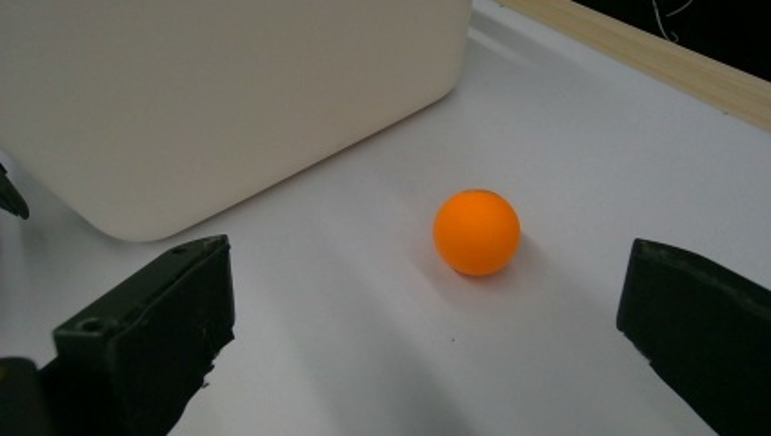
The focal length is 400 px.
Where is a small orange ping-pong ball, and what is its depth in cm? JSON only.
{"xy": [477, 231], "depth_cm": 17.2}
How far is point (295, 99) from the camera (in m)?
0.197
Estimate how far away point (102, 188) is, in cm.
17.5
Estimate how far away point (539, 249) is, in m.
0.203
